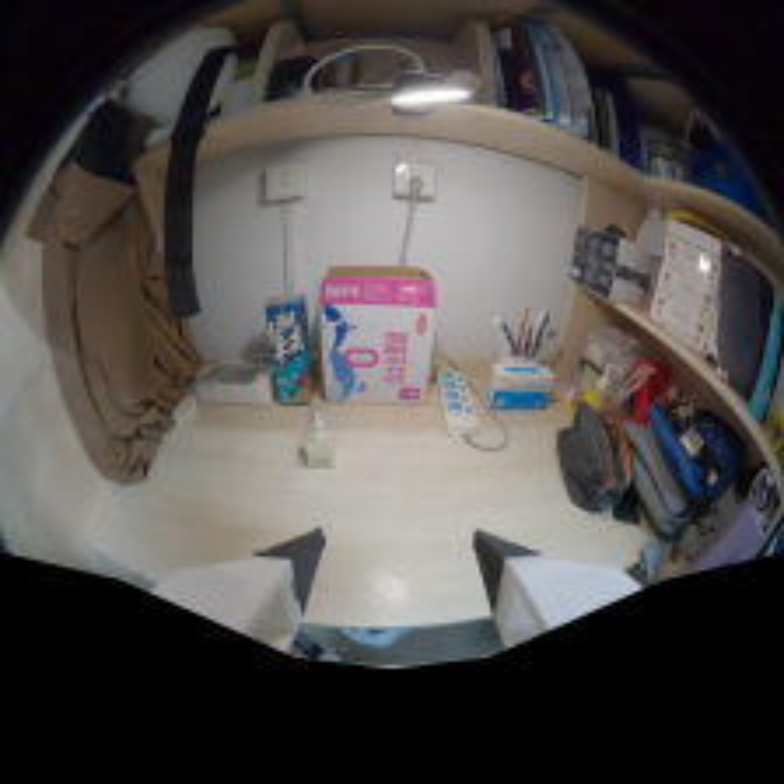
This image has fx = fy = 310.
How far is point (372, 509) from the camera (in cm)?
44.7
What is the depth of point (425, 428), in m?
0.618
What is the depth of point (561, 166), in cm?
50.6
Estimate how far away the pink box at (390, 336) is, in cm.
60.9
